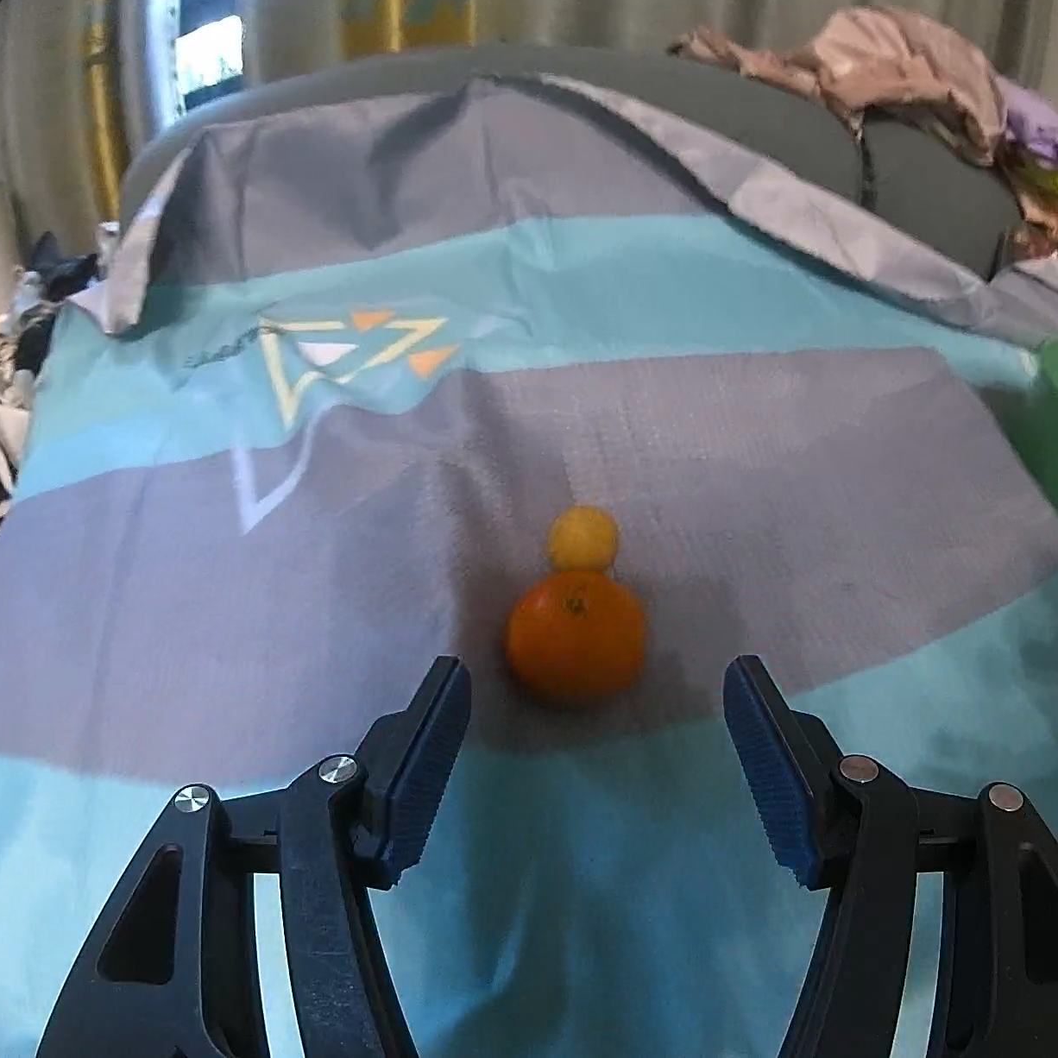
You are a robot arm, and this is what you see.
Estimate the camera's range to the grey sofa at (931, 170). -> Its depth is about 42.0 centimetres.
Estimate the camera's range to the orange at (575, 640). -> Its depth is about 14.7 centimetres.
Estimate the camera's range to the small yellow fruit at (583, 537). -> Its depth is about 18.5 centimetres.
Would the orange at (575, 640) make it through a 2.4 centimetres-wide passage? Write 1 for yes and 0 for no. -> 0
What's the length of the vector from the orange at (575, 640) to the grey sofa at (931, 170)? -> It comes to 65.0 centimetres.
